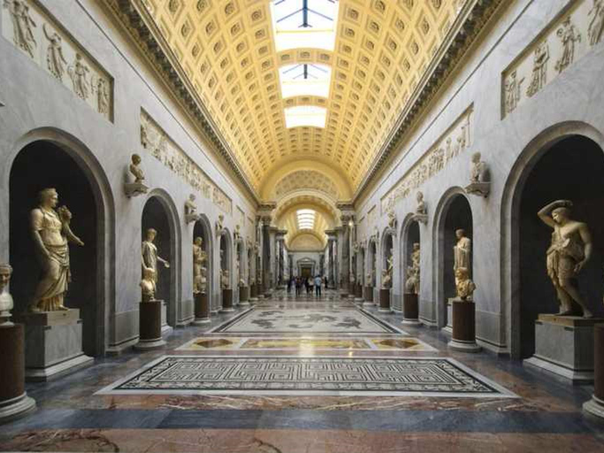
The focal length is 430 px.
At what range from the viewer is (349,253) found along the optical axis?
36.1 metres

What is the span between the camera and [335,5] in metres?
16.7

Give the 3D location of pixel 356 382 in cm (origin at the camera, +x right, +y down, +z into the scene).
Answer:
(86, 244, 676)

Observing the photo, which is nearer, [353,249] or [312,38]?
[312,38]

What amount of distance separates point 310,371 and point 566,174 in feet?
19.9

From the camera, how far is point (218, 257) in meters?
19.9

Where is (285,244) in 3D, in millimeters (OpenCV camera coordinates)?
(-2466, 2682, 64123)

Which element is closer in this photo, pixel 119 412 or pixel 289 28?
pixel 119 412

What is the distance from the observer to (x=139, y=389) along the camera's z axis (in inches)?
254

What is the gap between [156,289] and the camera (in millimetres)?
13890

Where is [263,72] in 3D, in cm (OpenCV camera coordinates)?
(-179, -724, 2052)

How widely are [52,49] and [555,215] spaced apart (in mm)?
8835

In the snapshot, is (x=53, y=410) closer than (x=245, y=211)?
Yes

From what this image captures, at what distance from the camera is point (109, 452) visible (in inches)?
168

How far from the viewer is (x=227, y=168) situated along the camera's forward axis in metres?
23.1

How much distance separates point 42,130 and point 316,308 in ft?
51.9

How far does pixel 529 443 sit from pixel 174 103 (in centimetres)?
1321

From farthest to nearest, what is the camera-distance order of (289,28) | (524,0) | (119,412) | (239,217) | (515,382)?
1. (239,217)
2. (289,28)
3. (524,0)
4. (515,382)
5. (119,412)

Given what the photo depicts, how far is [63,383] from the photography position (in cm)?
682

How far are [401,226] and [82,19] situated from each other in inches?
531

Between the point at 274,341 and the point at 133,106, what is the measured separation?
22.1ft

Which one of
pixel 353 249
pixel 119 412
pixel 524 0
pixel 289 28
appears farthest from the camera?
pixel 353 249

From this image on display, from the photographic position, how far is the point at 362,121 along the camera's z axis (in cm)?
2430
